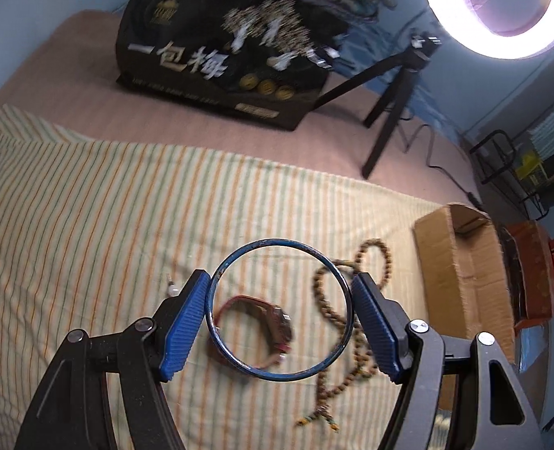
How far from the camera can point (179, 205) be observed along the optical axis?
7.87 inches

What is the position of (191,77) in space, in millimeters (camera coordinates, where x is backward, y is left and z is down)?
(-216, 89, -150)

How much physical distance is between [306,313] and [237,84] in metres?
0.229

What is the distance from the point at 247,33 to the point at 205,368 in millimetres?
295

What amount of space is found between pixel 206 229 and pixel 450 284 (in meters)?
0.253

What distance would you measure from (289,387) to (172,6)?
0.359 meters

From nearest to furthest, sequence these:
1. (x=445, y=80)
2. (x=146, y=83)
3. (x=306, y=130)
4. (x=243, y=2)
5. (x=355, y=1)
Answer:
(x=243, y=2) < (x=146, y=83) < (x=306, y=130) < (x=355, y=1) < (x=445, y=80)

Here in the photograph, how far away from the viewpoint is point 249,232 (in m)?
0.216

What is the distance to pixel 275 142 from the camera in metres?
0.275

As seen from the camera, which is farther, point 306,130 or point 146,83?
point 306,130

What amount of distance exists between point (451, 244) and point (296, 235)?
17.1 cm

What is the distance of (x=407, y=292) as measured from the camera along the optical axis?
0.834 ft

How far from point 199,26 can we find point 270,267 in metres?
0.239

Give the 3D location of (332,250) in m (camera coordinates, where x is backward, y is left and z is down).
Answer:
(-0.240, -0.053, 0.025)

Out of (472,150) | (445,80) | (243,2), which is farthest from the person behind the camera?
(472,150)

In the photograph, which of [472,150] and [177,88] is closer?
[177,88]

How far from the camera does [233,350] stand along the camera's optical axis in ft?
0.562

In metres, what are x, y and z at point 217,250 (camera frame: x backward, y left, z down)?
(-0.199, 0.048, 0.021)

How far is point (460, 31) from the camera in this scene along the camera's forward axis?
0.481ft

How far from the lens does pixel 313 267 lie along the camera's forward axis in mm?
225

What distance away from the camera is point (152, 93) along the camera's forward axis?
233 millimetres

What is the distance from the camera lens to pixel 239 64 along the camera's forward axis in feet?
0.701

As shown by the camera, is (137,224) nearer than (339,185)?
Yes
